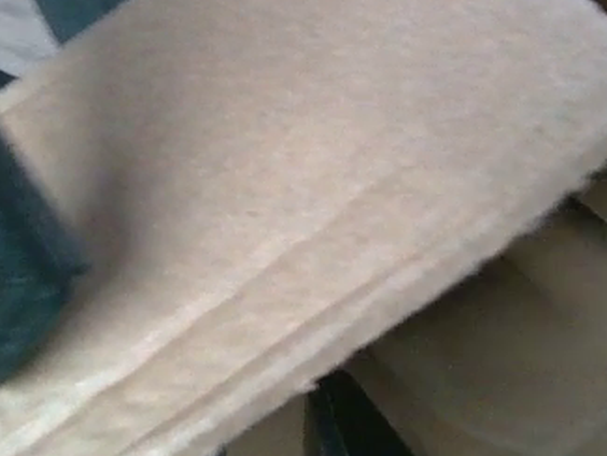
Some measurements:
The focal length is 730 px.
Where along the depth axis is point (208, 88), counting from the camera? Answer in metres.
~0.071 meters
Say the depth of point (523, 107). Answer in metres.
~0.061 meters
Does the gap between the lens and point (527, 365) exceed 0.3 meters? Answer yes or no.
no
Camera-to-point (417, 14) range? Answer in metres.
~0.068 meters
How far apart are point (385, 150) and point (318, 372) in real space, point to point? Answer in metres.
~0.019 meters
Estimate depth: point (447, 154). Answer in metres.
~0.061 meters
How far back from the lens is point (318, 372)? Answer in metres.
~0.057 meters
